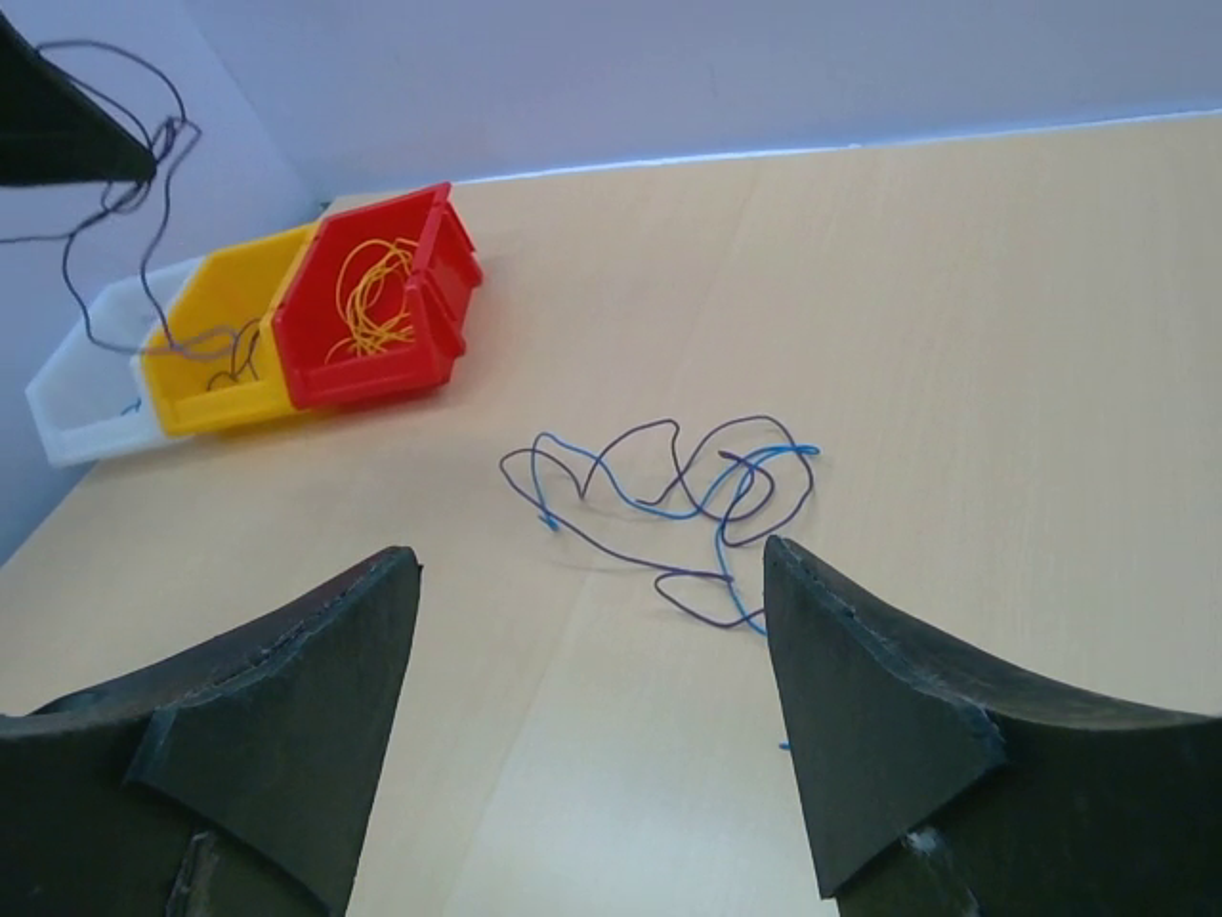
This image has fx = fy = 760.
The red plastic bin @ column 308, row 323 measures 0.176 m across.
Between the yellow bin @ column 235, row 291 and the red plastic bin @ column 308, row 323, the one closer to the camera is the red plastic bin.
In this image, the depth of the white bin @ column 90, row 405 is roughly 0.652 m.
